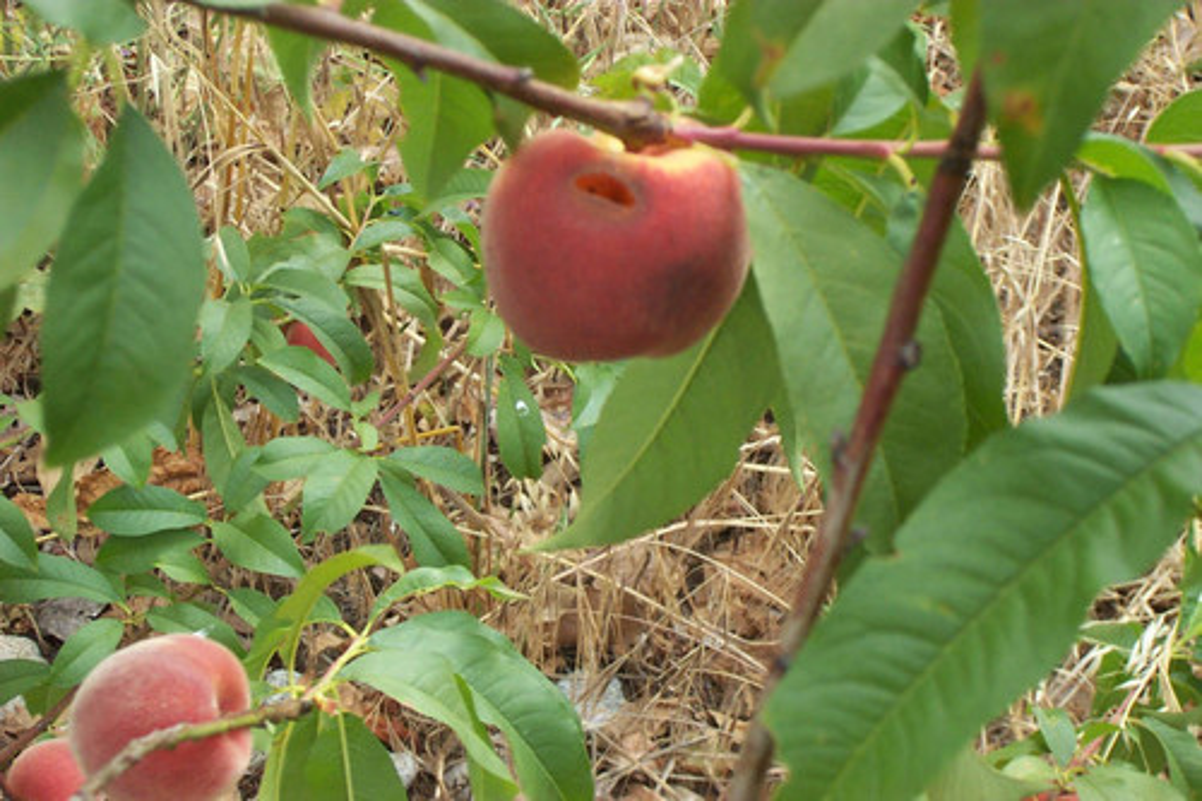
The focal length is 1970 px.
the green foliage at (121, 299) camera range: 46 cm
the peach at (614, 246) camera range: 49 cm
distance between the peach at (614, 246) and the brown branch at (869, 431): 9 cm
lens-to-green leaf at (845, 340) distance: 48 cm
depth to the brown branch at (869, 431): 44 cm
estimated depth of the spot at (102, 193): 46 cm
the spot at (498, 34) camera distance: 52 cm
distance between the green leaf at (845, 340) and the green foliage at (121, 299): 17 cm
